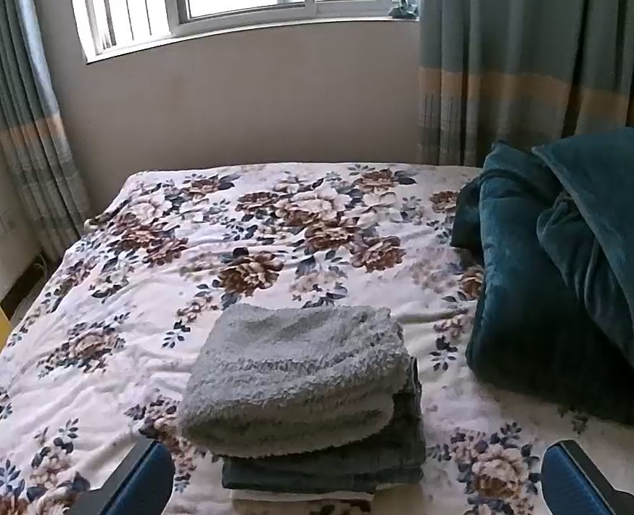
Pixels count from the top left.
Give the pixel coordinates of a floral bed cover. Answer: [213, 271]
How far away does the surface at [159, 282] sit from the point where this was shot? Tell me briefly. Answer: The range from the camera to the surface at [159, 282] is 1.13 metres.
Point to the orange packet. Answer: I can't find the orange packet in this picture.
